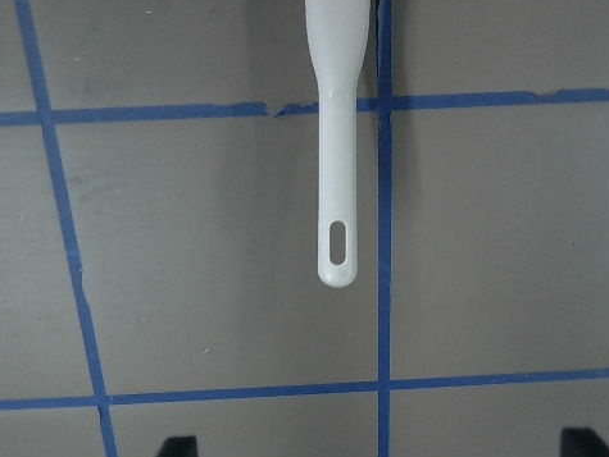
Can you tell me whether pixel (563, 88) or pixel (176, 337) is closer to the camera? Answer: pixel (563, 88)
How far away does pixel (269, 432) sit from the point where this was shot? Answer in cm. A rough figure will do. Answer: 52
need distance pixel (269, 432) to pixel (425, 257)
Answer in cm. A rough figure will do. Answer: 21
i need the depth for pixel (123, 178)
Answer in cm. A rough figure will do. Answer: 44
Say the depth of pixel (201, 448). Answer in cm. A rough figure will do. Answer: 53
How far away does pixel (507, 222) sit from the point where this was shot? Answer in cm. A rough figure will do. Answer: 45
Measure pixel (507, 222) to pixel (176, 337), straight line. Answer in cm. A rough figure will do. Answer: 28
